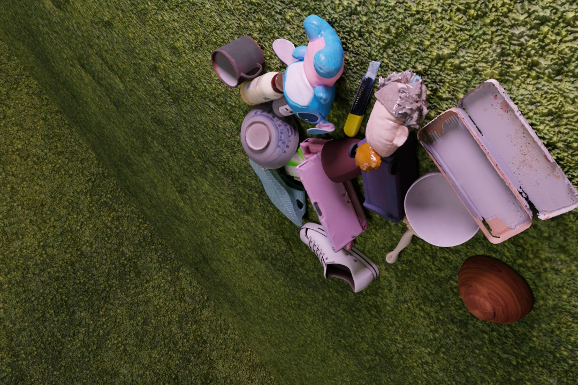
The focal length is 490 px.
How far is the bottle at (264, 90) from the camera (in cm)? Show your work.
Edge pixels: (241, 83), (282, 73)
Actual size across the view ≈ 8.9 cm
Apparent size = √((282 − 241)² + (83 − 73)²) = 42 px
Depth = focal length × actual size ÷ apparent size = 490 × 8.9 ÷ 42 = 103.8 cm
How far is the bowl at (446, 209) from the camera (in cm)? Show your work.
Edge pixels: (418, 178), (462, 243)
Actual size across the view ≈ 13.4 cm
Apparent size = √((462 − 418)² + (243 − 178)²) = 78 px
Depth = focal length × actual size ÷ apparent size = 490 × 13.4 ÷ 78 = 84.2 cm
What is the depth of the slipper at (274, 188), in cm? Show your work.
Edge pixels: (249, 161), (305, 212)
Actual size across the view ≈ 19.4 cm
Apparent size = √((305 − 249)² + (212 − 161)²) = 76 px
Depth = focal length × actual size ÷ apparent size = 490 × 19.4 ÷ 76 = 125.1 cm
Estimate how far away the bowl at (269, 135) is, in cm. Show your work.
Edge pixels: (269, 102), (269, 168)
Actual size across the view ≈ 14.6 cm
Apparent size = 168 − 102 = 66 px
Depth = focal length × actual size ÷ apparent size = 490 × 14.6 ÷ 66 = 108.4 cm
